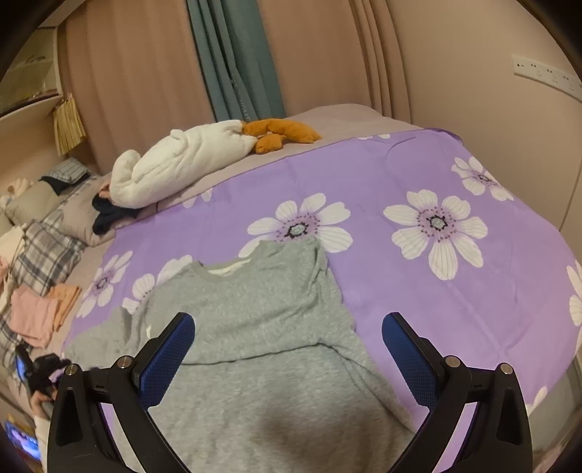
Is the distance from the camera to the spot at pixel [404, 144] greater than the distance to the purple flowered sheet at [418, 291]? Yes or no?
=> yes
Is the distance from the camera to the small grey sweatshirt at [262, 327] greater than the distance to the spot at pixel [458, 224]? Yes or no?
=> no
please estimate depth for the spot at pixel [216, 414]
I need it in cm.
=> The depth is 20.1 centimetres.
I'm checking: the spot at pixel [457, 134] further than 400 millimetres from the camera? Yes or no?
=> yes
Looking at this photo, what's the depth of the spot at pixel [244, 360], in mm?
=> Looks like 254 millimetres.
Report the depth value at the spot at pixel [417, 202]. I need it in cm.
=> Looks like 43.2 centimetres.
